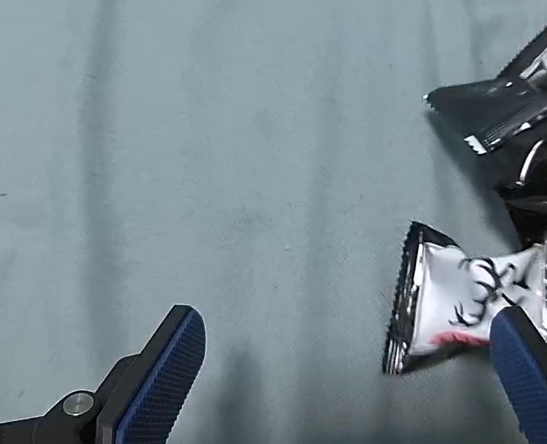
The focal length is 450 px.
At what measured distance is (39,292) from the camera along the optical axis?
170 millimetres

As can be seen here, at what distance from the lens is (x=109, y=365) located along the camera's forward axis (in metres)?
0.159

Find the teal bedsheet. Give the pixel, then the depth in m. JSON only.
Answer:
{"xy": [209, 22], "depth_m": 0.215}

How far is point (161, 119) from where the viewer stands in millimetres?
195

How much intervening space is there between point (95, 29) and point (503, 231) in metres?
0.231

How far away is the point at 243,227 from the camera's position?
0.175 m

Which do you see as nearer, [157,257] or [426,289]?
[426,289]

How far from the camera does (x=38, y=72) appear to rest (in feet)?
0.699

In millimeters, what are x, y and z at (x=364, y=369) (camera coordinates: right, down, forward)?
(31, 54, 153)

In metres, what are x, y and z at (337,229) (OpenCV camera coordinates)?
(0.025, 0.003, 0.172)

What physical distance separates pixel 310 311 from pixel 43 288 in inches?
4.40

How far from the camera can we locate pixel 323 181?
17.9 cm

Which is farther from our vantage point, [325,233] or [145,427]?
[325,233]

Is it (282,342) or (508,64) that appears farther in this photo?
(508,64)

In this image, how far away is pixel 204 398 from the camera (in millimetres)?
154

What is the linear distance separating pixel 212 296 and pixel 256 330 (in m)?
0.021

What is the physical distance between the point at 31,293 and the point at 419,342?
15.7 centimetres

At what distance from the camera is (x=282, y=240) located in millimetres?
172
